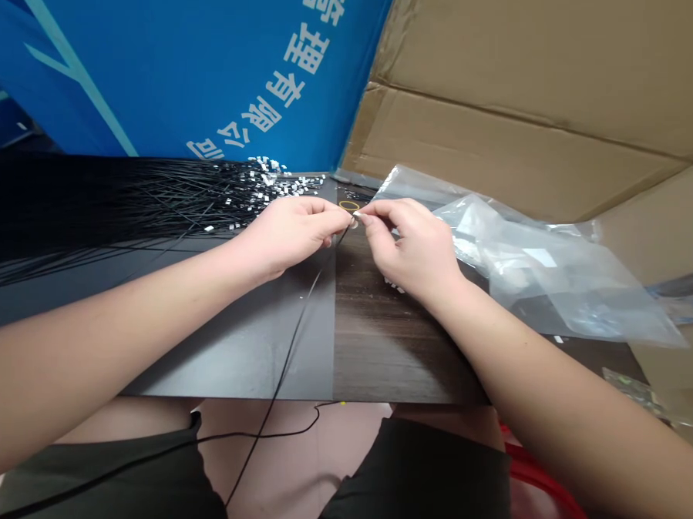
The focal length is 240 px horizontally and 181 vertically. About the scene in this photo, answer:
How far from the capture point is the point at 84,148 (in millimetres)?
291

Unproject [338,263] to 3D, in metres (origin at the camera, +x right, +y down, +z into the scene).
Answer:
(-0.012, 0.007, 0.319)

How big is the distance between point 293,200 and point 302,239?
0.054 metres

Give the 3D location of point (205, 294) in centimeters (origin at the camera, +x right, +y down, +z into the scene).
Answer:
(-10.3, 3.4, 16.9)

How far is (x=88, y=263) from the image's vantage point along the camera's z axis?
24.1 cm

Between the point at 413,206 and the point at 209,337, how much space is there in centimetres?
25.3

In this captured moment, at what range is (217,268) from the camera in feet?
0.556

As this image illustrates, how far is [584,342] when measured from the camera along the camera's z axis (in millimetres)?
352

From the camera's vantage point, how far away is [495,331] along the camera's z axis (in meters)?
0.221

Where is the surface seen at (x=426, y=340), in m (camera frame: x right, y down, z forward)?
(0.085, 0.116, 0.272)

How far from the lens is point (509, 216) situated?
1.466 ft

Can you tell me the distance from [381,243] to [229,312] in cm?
18.2

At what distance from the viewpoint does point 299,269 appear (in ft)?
0.999

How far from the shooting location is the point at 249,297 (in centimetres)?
26.2

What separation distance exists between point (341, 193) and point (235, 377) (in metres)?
0.386

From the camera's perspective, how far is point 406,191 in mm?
431

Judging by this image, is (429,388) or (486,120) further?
(486,120)

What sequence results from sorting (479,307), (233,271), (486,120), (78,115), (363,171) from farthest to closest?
(363,171) → (486,120) → (78,115) → (479,307) → (233,271)

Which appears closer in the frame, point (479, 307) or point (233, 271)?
point (233, 271)

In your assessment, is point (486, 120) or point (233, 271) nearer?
point (233, 271)

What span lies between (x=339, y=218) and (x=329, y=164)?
30.3 centimetres

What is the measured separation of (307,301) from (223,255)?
0.414 feet

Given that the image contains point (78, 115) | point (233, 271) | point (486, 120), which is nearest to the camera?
point (233, 271)
